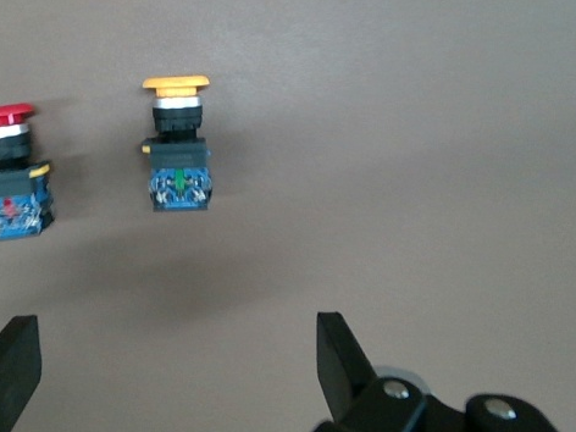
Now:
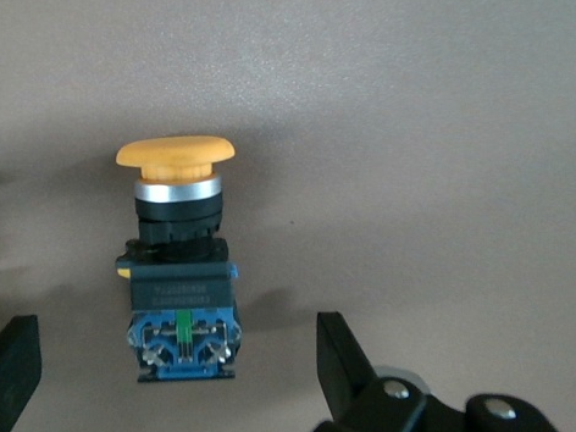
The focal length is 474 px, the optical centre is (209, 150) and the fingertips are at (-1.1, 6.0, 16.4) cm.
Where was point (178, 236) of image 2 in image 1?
[177, 127]
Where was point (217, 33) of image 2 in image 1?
[201, 15]
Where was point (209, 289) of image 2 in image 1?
[193, 157]
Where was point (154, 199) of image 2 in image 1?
[163, 107]
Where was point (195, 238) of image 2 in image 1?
[186, 129]
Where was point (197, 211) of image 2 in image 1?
[187, 114]
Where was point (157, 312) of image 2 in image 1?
[164, 170]
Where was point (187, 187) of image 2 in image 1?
[182, 100]
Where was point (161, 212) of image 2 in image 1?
[167, 114]
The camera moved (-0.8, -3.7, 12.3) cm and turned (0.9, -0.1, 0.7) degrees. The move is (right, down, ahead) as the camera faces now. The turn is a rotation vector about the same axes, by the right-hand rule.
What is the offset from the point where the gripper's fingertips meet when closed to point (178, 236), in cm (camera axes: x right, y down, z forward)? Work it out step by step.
In image 1: (177, 127)
Lens distortion: small
Corrected for the turn = (177, 127) rotated by (-0.9, 0.1, -0.7) degrees = (178, 135)
Parallax in y = 135 - 236 = -101 px
Pixels from centre = 135 - 150 = -15 px
Depth = (focal length * move down - pixels from centre * move ahead) / parallax = (474 * (-3.7) - (-15) * 12.3) / (-101) = (-1753.8 - (-184.5)) / (-101) = -1569.3 / (-101) = 15.5 cm
Right of the camera = (x - centre x) * depth / focal length = (178 - 209) * 15.5 / 474 = -1.0 cm
Down from the camera = (y - centre y) * depth / focal length = (236 - 150) * 15.5 / 474 = 2.8 cm
Offset = (right, down, depth) - fingertips = (-1.0, 2.8, 15.5) - (-1.1, 6.0, 16.4) = (0.1, -3.2, -0.9) cm
Would the fingertips close on that exact spot? no
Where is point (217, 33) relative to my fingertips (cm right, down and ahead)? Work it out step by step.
In image 1: (201, 15)
Lens distortion: small, but the point shifts too little to triangulate reliably
Estimated depth: about 17.9 cm
Right of the camera = (x - centre x) * depth / focal length = (217 - 209) * 17.9 / 474 = 0.3 cm
Down from the camera = (y - centre y) * depth / focal length = (33 - 150) * 17.9 / 474 = -4.4 cm
Offset = (right, down, depth) - fingertips = (0.3, -4.4, 17.9) - (-1.1, 6.0, 16.4) = (1.4, -10.4, 1.5) cm
Would the fingertips close on that exact spot? no
